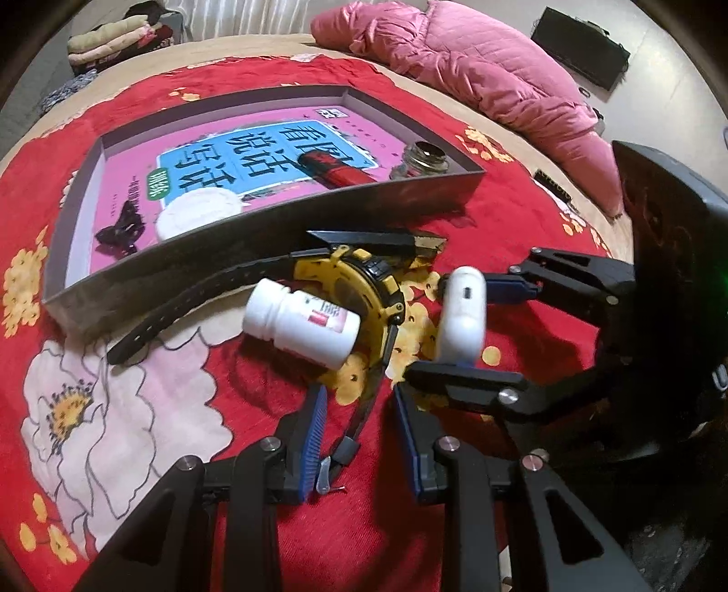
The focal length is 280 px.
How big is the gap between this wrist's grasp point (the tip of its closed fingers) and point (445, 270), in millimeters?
96

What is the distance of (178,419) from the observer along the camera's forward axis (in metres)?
0.094

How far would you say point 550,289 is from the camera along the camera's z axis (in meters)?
0.133

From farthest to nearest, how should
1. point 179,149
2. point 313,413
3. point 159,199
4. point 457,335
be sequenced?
point 179,149 → point 159,199 → point 457,335 → point 313,413

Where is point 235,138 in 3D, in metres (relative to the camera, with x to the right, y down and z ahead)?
(-0.113, -0.162, 0.195)

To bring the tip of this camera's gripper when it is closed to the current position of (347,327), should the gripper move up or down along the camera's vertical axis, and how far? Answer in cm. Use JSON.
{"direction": "up", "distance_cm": 3.1}

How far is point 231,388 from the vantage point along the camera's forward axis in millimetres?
108

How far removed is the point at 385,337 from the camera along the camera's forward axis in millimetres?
119

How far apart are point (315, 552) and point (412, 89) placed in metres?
0.770

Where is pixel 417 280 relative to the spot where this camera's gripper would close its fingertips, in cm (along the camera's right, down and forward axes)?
(3.4, -5.7, 3.3)

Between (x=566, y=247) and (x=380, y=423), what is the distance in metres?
0.288

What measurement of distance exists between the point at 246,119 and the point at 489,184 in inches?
10.98

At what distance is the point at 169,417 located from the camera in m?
0.093

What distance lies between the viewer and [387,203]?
0.518 feet

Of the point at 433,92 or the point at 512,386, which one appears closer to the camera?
the point at 512,386

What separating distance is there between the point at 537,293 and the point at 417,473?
0.127m

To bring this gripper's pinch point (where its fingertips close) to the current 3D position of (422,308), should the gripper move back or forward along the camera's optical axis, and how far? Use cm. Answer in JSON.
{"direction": "forward", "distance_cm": 2.3}

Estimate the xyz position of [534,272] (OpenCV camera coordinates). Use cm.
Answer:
(10.0, -2.7, 13.7)

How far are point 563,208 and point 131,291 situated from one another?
472 mm

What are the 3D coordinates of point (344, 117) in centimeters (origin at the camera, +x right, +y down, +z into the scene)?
(-1.9, -23.1, 26.0)

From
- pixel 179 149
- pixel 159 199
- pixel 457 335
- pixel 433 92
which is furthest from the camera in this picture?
pixel 433 92

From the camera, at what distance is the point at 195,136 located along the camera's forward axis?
0.627 ft

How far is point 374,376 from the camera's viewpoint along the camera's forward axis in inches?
4.49

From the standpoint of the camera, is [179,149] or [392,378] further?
[179,149]

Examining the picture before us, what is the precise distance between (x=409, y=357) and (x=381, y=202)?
90 millimetres

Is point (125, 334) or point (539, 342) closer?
point (125, 334)

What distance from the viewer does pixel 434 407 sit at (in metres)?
0.126
